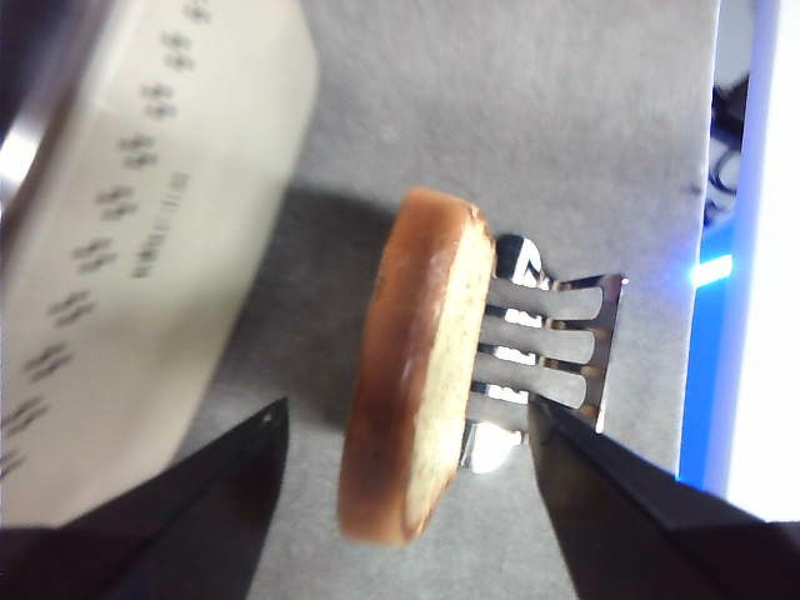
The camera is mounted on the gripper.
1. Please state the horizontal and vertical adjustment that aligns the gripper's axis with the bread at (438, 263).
0.6 centimeters to the right / 2.9 centimeters up.
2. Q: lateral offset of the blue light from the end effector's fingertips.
14.6 centimeters to the right.
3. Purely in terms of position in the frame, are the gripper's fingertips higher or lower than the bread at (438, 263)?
Lower.
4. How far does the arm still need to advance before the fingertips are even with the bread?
3.6 centimeters.
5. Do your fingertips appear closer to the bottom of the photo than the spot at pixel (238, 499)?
No.
